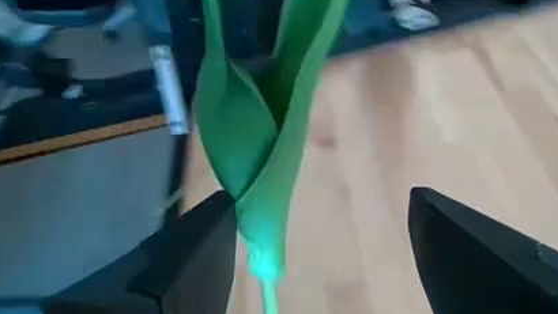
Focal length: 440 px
Out of the point at [302, 283] and the point at [66, 245], which one is the farther away? the point at [66, 245]
Can you tell how much farther the camera is from the point at [410, 68] than from the point at [351, 273]? 21 centimetres
What's the z-distance of the point at [477, 79] from the camera? 67 centimetres
Estimate the camera's range to the point at [438, 82]. 69 centimetres
how far away is the point at [330, 248] from the camera in this shot 56 centimetres
